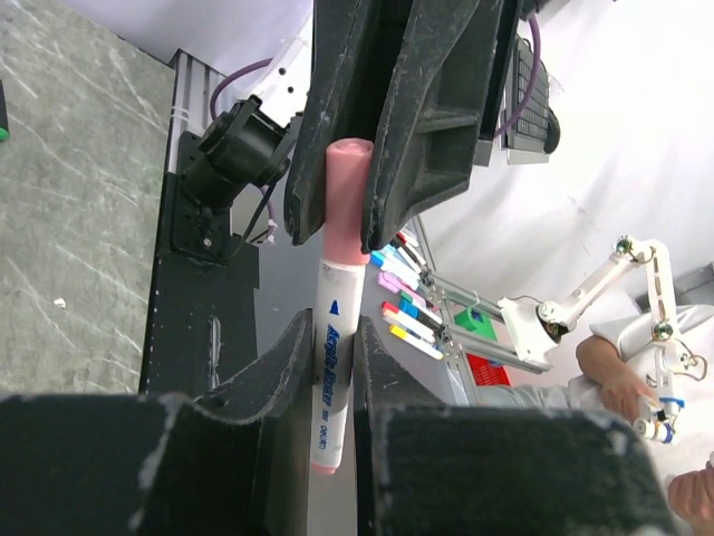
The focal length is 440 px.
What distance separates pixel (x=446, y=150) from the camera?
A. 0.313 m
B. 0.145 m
B
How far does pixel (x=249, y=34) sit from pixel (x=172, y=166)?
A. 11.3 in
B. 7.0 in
A
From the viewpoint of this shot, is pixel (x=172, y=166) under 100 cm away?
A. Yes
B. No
A
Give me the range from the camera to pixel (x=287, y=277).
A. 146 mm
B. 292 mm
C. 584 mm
C
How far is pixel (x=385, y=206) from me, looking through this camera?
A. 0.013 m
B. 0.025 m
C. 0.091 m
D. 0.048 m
C
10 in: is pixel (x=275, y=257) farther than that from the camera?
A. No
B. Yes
B
